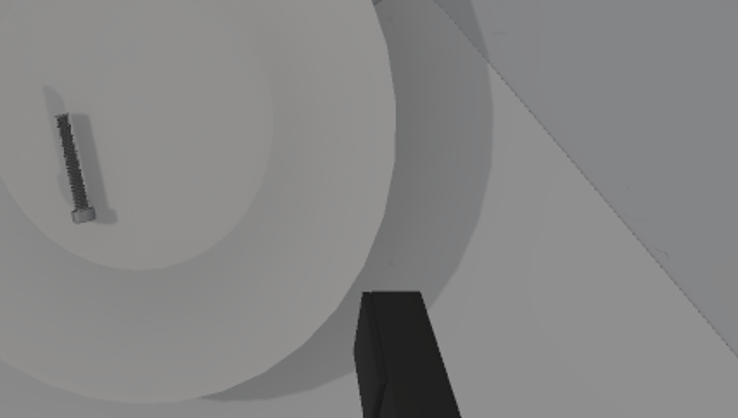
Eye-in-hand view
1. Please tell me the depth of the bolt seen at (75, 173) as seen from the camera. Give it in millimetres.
253 millimetres
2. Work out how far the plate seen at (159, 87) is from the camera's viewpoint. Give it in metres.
0.248 metres
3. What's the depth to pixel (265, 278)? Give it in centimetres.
24.5 centimetres
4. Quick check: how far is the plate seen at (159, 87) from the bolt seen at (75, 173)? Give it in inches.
1.3 inches
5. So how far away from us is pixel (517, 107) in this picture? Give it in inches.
9.2 inches
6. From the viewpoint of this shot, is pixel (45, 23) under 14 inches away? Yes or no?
yes
